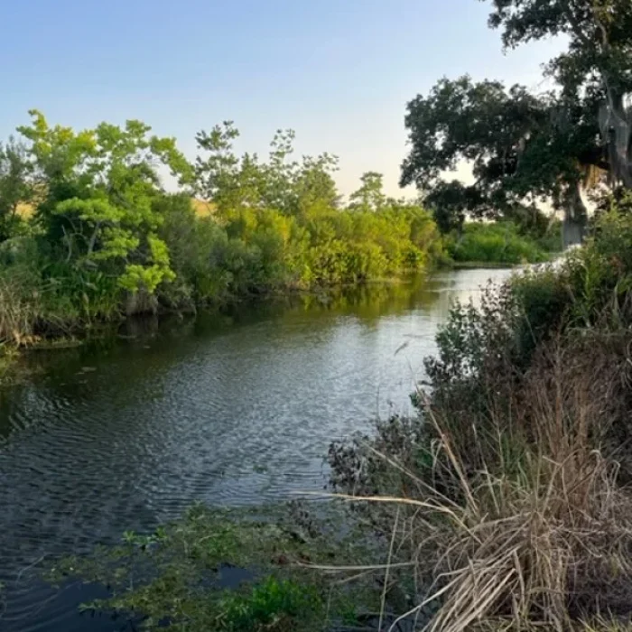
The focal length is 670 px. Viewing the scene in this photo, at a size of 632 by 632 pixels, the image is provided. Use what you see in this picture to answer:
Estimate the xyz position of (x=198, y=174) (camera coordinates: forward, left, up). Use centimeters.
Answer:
(4716, 834, 1000)

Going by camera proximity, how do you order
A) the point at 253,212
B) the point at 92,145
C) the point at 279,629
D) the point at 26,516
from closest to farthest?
the point at 279,629 → the point at 26,516 → the point at 92,145 → the point at 253,212

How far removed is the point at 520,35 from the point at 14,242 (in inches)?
690

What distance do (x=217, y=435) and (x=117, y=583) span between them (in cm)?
523

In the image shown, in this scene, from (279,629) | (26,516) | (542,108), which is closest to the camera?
(279,629)

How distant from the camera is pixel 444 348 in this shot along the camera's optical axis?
8.65 m

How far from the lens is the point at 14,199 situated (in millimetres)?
23391

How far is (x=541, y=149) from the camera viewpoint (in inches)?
483

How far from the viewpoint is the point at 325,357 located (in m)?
19.2

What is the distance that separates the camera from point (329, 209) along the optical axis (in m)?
50.7

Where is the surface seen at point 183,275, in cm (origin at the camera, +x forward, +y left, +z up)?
(2944, 584, 177)

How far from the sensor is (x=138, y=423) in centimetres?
1252

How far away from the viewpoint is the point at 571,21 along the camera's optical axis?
490 inches

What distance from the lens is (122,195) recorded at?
2391cm

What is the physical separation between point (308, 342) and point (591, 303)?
48.7ft

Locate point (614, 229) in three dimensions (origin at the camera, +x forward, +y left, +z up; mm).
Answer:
(7496, -3357, 970)

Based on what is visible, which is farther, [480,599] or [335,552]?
[335,552]

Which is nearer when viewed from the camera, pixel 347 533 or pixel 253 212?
pixel 347 533

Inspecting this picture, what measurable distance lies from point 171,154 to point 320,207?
25.4m

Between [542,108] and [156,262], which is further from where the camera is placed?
[156,262]

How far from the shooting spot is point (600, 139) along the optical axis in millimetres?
12344

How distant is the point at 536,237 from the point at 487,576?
11464 millimetres

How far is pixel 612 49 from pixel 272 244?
26590 millimetres
